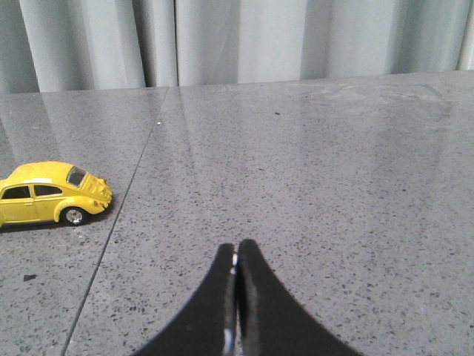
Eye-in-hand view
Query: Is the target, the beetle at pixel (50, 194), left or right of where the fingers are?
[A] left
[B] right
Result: A
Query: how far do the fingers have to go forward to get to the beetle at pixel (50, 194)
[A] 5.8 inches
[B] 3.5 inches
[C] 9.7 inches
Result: A
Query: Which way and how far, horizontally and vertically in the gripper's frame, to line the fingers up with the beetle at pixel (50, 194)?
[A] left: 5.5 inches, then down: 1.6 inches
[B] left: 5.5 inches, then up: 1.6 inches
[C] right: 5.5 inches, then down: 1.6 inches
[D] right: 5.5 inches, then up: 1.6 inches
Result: A
